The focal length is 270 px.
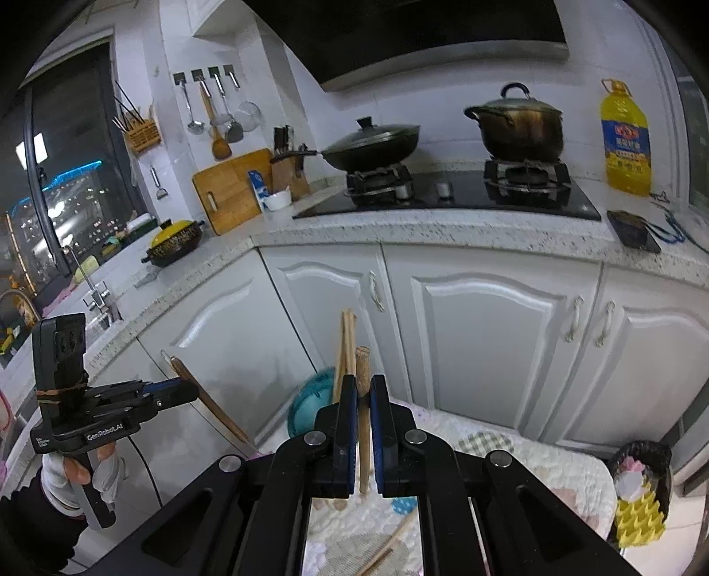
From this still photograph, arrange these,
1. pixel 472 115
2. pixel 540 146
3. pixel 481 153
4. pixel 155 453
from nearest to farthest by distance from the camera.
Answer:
pixel 540 146, pixel 472 115, pixel 155 453, pixel 481 153

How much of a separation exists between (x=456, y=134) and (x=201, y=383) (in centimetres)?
118.4

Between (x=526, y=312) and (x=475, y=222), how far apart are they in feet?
0.676

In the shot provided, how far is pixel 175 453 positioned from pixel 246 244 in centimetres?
70.3

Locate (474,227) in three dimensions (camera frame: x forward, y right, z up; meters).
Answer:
(0.402, 0.191, 0.142)

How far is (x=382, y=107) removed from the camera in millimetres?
825

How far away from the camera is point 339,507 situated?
1.091 feet

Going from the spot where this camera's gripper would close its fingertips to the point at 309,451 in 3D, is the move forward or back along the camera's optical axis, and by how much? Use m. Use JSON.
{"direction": "back", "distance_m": 0.057}

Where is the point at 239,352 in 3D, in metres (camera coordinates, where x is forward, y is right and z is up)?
(0.827, -0.382, -0.125)

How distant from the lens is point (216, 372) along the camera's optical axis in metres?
0.762

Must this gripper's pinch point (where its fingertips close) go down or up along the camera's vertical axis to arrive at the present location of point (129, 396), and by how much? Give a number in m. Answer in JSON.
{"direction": "down", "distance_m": 0.042}

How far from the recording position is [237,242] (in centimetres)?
73.9

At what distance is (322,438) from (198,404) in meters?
0.832

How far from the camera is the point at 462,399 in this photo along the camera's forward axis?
2.406ft

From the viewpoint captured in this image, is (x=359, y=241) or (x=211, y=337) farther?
(x=211, y=337)

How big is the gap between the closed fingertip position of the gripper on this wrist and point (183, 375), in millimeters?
176

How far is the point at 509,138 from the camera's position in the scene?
1.440 feet

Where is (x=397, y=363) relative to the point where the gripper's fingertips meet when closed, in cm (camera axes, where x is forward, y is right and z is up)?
(66.1, 11.7, -10.6)

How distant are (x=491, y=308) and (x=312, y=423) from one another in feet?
1.300

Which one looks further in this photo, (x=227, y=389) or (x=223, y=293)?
(x=227, y=389)

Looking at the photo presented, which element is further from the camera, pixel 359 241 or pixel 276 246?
pixel 276 246

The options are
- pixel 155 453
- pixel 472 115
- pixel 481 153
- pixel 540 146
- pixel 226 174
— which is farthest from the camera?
pixel 226 174

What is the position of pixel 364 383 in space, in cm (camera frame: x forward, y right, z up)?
(11.5, 0.3, -3.0)

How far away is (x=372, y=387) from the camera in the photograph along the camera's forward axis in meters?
0.111

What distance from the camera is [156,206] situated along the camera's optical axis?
0.904m

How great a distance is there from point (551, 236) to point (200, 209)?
4.042 feet

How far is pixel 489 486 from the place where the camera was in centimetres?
5.6
